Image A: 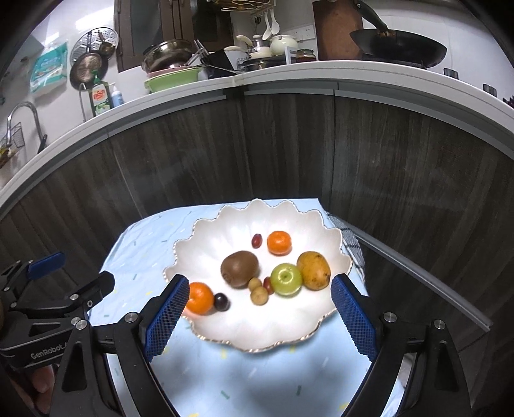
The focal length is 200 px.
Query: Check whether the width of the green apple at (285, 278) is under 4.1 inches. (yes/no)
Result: Yes.
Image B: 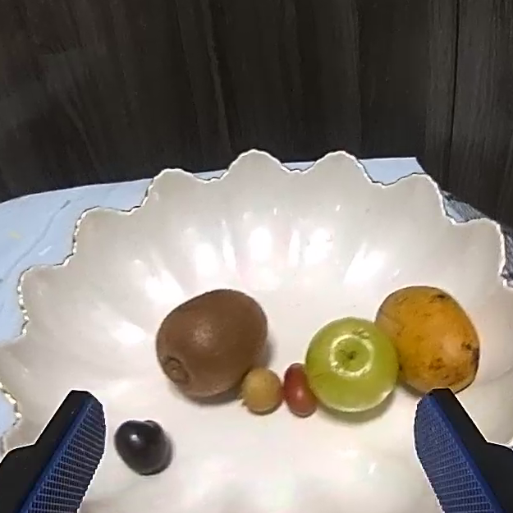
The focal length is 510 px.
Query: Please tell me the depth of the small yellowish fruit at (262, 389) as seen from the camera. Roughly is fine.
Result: Roughly 10 inches.
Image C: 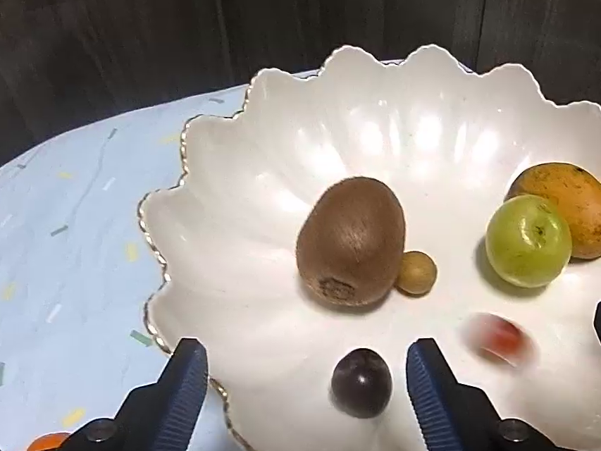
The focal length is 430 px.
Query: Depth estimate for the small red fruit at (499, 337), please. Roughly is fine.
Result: Roughly 8 inches.
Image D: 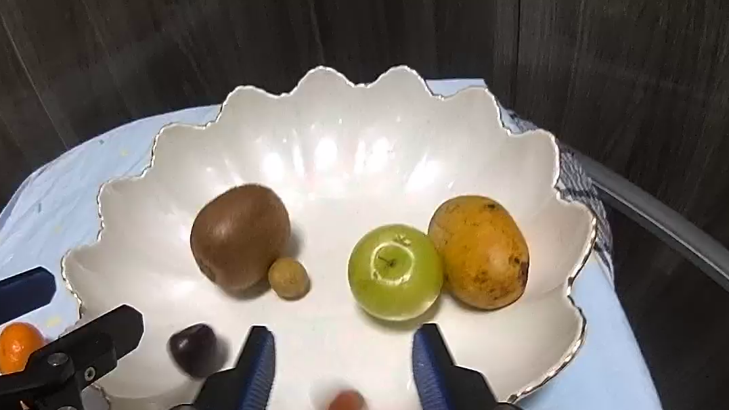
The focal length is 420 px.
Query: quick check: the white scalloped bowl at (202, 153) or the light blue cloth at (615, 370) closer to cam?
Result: The light blue cloth.
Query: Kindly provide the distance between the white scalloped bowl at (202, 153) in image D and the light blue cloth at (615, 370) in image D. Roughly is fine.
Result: Roughly 12 inches.
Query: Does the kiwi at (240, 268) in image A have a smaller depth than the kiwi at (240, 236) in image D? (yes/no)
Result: No.
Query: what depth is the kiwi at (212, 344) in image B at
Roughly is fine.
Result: Roughly 10 inches.
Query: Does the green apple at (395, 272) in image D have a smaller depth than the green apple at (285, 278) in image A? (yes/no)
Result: Yes.
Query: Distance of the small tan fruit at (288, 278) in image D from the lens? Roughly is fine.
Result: Roughly 9 inches.
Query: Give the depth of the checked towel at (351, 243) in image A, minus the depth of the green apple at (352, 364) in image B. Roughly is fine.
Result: 5 inches.
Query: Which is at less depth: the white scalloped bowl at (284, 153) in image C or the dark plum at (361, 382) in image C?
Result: The dark plum.
